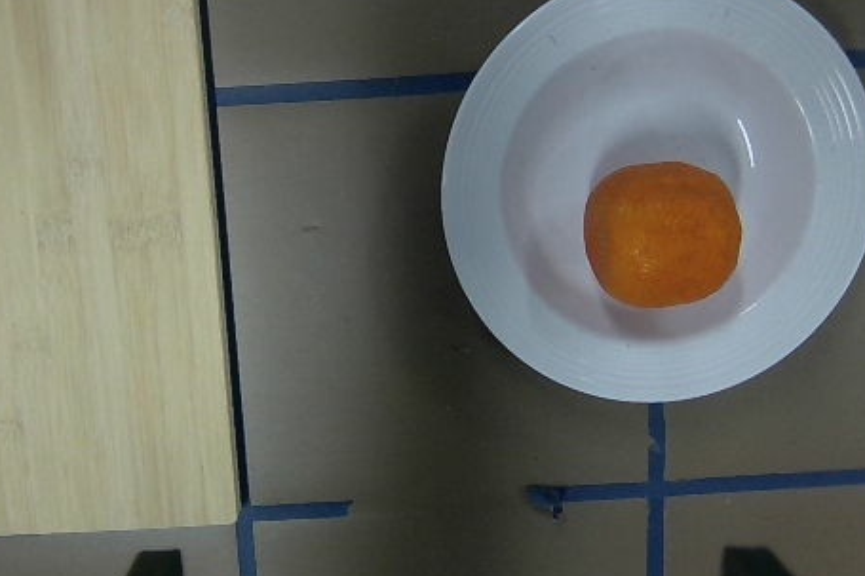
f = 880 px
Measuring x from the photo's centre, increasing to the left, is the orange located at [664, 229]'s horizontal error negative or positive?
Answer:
negative
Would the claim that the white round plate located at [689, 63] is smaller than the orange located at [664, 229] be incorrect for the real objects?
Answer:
yes
